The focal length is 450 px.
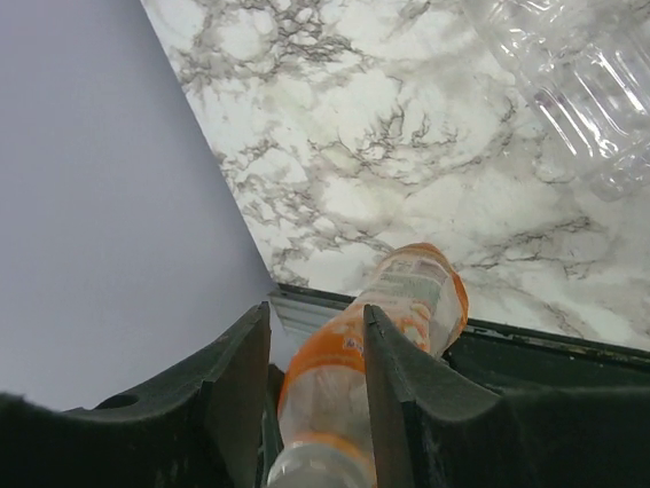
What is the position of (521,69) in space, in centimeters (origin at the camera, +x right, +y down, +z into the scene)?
(13.7, -12.2, 31.3)

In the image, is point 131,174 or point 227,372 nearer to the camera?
point 227,372

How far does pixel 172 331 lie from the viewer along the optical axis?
0.722 metres

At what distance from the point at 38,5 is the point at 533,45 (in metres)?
0.634

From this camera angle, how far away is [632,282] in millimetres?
327

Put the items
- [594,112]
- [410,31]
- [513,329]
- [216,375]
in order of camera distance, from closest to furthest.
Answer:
1. [216,375]
2. [594,112]
3. [410,31]
4. [513,329]

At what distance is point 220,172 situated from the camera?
29.99 inches

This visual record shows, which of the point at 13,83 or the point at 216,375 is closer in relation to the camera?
the point at 216,375

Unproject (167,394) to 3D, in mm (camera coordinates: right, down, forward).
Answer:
(-27, 26, 77)

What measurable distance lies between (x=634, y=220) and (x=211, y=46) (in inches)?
19.77

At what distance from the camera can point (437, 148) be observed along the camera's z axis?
39.8cm

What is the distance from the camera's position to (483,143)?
0.363m

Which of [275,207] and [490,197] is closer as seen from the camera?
[490,197]

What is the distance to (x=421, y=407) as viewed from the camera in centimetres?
6.6

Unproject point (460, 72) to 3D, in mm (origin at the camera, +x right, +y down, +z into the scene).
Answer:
(104, -132, 347)

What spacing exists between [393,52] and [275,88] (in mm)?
181

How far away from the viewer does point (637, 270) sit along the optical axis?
0.320 m

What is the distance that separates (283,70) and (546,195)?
0.304 meters

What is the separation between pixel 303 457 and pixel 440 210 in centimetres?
33.9

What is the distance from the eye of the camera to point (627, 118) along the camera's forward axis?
0.916ft

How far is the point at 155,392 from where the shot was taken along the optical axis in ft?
0.260

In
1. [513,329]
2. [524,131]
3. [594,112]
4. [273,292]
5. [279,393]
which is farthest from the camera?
[273,292]

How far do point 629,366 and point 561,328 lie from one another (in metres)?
0.059
